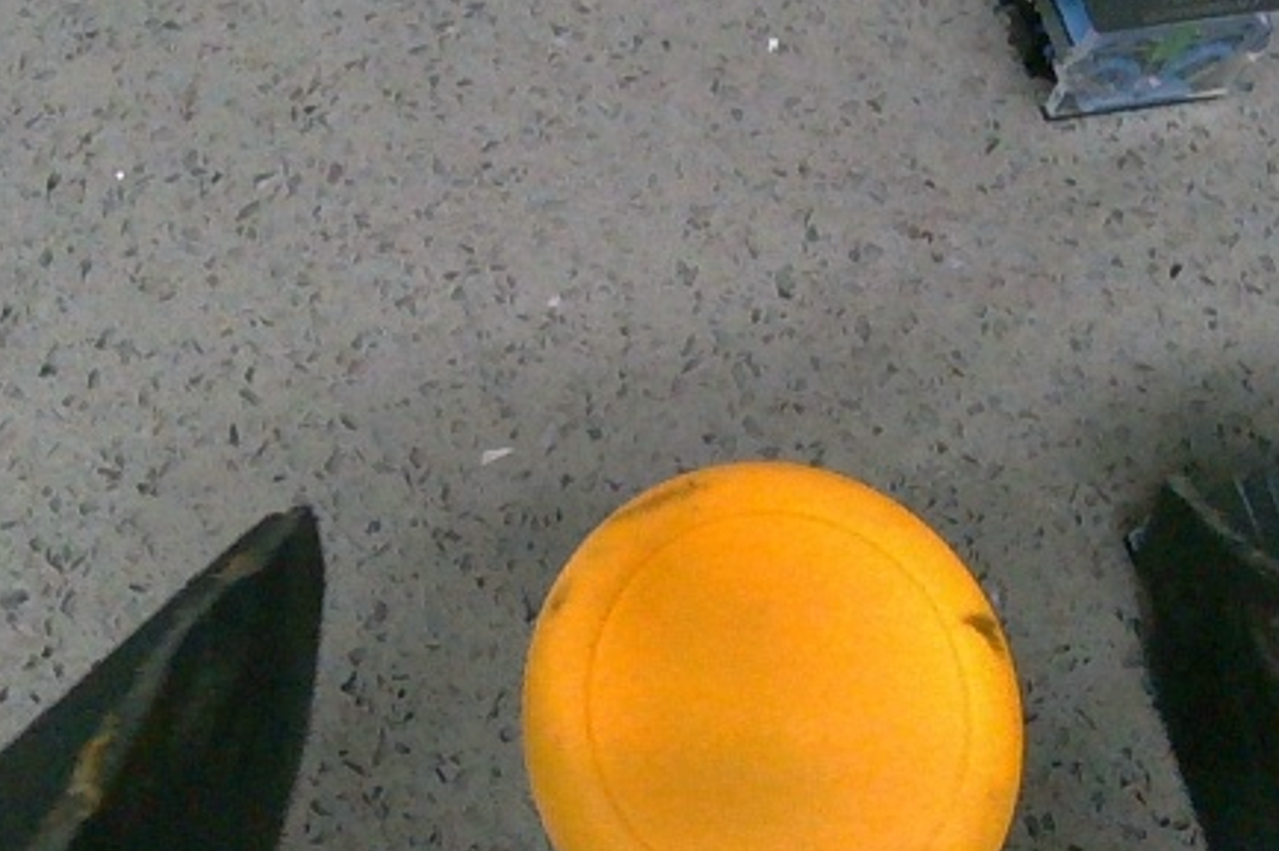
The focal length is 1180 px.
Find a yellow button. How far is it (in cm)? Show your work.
Position in the image: (776, 714)
Edge pixels: (526, 719), (1021, 719)
Apparent size = 1021 − 526 = 495 px
Actual size ≈ 3.7 cm
Depth = focal length × actual size / apparent size = 1180 × 3.7 / 495 = 8.8 cm
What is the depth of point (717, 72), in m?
0.205
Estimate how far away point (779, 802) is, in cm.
8.3
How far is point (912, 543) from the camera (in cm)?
9.1
